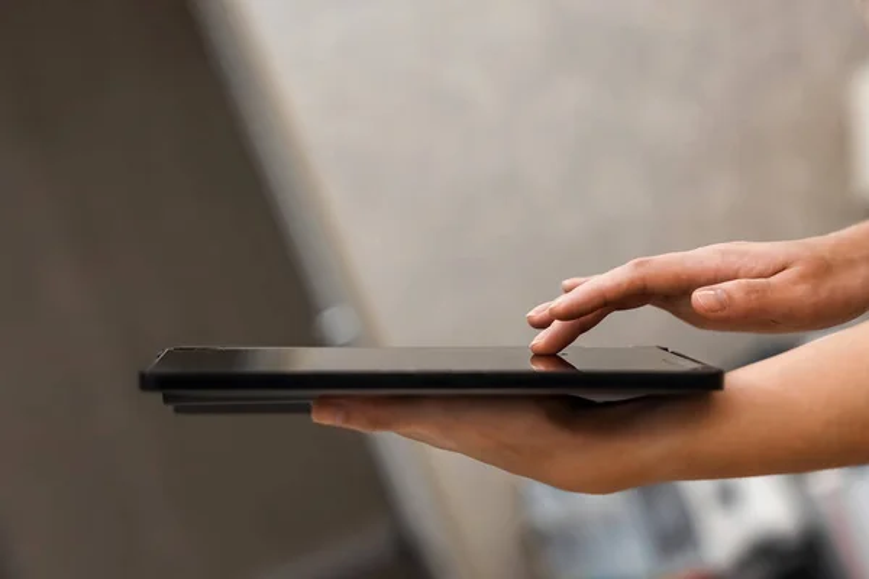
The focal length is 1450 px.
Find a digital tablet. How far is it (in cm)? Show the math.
Location: (413, 377)
Opposite edges: (139, 377), (721, 372)
Apparent size = √((721 − 139)² + (377 − 372)²) = 582 px
True size ≈ 26.0 cm
Depth = focal length × true size / apparent size = 1450 × 26.0 / 582 = 64.8 cm
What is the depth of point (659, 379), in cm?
65.1
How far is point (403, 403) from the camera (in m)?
0.679
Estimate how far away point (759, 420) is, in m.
0.682
